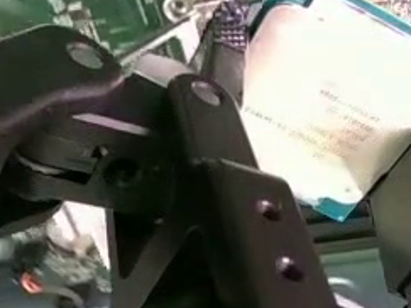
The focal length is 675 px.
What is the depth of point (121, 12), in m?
0.213
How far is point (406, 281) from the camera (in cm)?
13.3
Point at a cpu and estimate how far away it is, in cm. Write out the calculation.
Position in the image: (339, 97)
Edges: (245, 48), (409, 143)
Size in the image = √((409 - 245)² + (143 - 48)²) = 190 px
Real size ≈ 4.3 cm
Distance from the camera = focal length · real size / size in the image = 675 · 4.3 / 190 = 15.3 cm
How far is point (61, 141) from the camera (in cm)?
9.9
